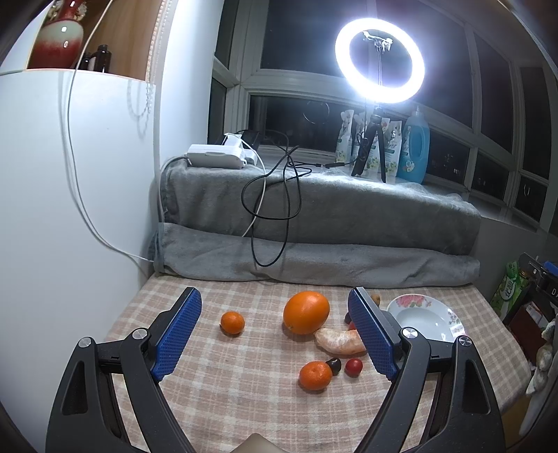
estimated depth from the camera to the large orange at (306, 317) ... 28.1 cm
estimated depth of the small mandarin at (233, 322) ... 28.8 cm
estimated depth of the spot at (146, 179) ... 37.2 cm
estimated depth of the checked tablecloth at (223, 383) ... 21.6 cm
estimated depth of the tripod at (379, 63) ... 38.4 cm
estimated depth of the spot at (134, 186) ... 33.5 cm
